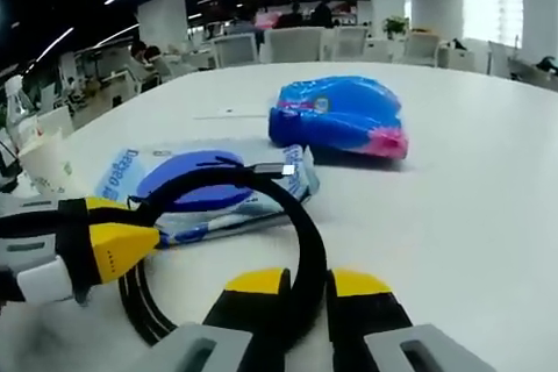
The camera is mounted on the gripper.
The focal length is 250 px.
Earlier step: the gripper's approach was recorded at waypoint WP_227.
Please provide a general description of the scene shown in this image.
Black and yellow gripper parts are positioned over a white tabletop, around a coiled black cable. Two soft packages lie on the table beyond the cable, one of them bright blue with pink and the other pale with a blue oval. An office area with chairs and people is visible in the background.
I want to know how far the pouch at (338, 120) is from the camera. (Unit: m) Return JSON.
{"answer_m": 0.226}
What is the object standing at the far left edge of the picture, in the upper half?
It is a clear plastic bottle.
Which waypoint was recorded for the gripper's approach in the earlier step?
Waypoint WP_227.
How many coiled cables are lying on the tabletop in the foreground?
There is one coiled cable.
Please tell me how long the pouch at (338, 120) is. (Unit: m) Return JSON.
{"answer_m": 0.126}
